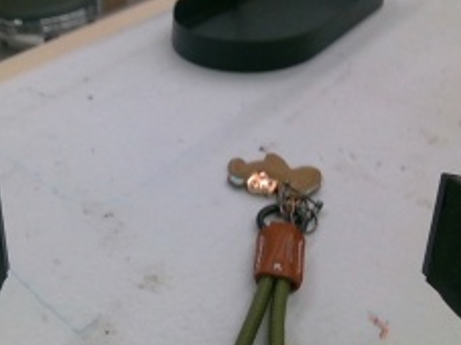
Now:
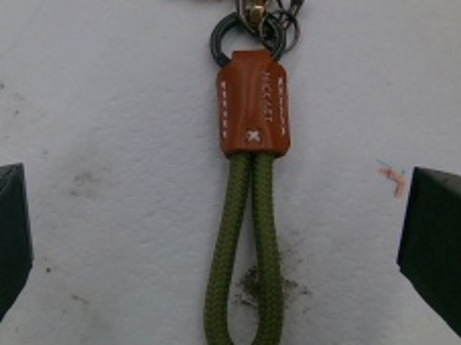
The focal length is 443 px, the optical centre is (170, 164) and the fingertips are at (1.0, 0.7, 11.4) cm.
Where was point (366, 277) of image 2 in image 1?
out of view
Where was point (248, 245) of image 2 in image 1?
out of view
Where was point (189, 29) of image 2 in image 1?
[244, 209]
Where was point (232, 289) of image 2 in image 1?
out of view
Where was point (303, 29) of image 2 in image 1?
[321, 224]
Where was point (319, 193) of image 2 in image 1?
[322, 324]
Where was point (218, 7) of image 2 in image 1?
[265, 201]
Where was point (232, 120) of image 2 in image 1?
[264, 257]
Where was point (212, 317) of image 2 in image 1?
out of view
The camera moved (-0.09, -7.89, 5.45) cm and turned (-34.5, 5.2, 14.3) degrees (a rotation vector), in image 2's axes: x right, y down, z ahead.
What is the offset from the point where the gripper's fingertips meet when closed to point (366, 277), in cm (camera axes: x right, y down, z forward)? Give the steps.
In image 1: out of view, so can't triangulate
Depth: about 14.1 cm
Right of the camera = (x - centre x) * depth / focal length = (366 - 170) * 14.1 / 443 = 6.2 cm
Down from the camera = (y - centre y) * depth / focal length = (277 - 164) * 14.1 / 443 = 3.6 cm
From the fingertips = (right, down, depth) - fingertips = (6.2, 3.6, 14.1) - (1.0, 0.7, 11.4) = (5.2, 2.9, 2.7) cm
Between the fingers? no
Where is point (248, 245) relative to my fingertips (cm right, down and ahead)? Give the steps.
In image 1: out of view, so can't triangulate
Depth: about 14.8 cm
Right of the camera = (x - centre x) * depth / focal length = (248 - 170) * 14.8 / 443 = 2.6 cm
Down from the camera = (y - centre y) * depth / focal length = (245 - 164) * 14.8 / 443 = 2.7 cm
From the fingertips = (right, down, depth) - fingertips = (2.6, 2.7, 14.8) - (1.0, 0.7, 11.4) = (1.6, 2.0, 3.4) cm
Between the fingers? no
